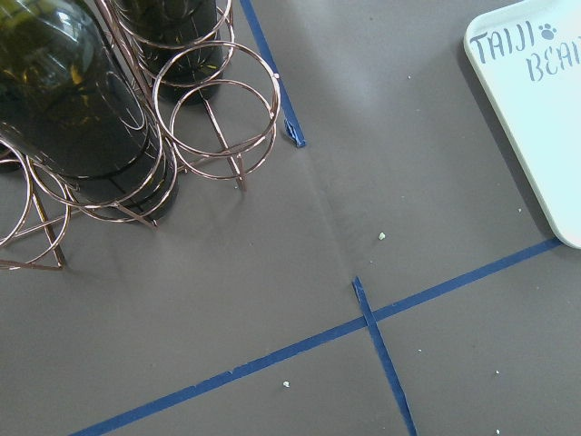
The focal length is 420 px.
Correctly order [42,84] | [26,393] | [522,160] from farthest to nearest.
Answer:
1. [522,160]
2. [26,393]
3. [42,84]

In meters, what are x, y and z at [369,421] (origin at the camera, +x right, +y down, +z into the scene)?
(0.070, 0.180, 0.377)

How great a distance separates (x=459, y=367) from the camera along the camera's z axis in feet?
1.293

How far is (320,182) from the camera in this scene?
0.410 meters

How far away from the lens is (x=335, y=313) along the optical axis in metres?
0.390

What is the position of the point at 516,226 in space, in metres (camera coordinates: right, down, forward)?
(0.227, 0.006, 0.424)

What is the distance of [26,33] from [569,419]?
50.9 centimetres

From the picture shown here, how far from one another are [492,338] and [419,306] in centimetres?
7.7

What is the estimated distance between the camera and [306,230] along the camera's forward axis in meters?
0.401

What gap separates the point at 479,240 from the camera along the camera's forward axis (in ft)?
1.369

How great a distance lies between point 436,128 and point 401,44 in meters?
0.098

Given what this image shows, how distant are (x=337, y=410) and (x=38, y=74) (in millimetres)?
338

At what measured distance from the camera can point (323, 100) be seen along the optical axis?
0.425 meters

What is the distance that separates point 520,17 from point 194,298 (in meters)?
0.457

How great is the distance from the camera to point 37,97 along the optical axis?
0.188 metres

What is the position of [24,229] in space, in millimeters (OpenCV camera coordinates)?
(-237, 8, 374)

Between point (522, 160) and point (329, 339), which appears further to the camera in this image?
point (522, 160)

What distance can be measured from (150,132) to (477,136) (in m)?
0.327

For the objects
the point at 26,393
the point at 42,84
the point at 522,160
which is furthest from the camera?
the point at 522,160

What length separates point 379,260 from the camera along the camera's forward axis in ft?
1.323

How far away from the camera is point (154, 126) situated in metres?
0.292

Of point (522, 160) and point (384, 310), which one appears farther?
point (522, 160)
